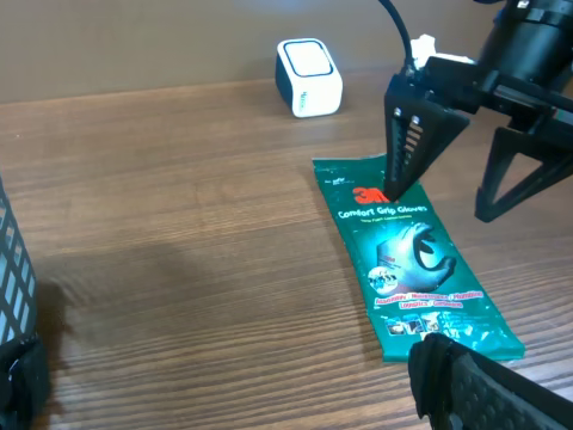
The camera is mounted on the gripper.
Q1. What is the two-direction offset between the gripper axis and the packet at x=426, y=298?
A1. right: 19.4 cm and down: 17.4 cm

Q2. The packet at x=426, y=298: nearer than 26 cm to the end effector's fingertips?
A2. no

